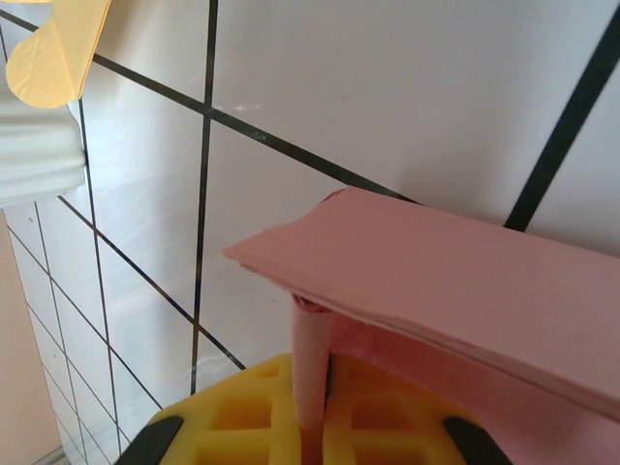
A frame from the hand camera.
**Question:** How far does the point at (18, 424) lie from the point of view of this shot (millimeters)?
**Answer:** Approx. 537 mm

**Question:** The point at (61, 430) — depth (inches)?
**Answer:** Approx. 20.9 in

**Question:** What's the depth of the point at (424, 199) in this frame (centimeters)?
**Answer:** Approx. 8.9 cm

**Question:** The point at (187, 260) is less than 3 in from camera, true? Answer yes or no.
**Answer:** No

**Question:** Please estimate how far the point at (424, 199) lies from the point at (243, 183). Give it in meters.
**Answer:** Approx. 0.063 m

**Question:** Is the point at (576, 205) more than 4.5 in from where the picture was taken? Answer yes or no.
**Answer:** No

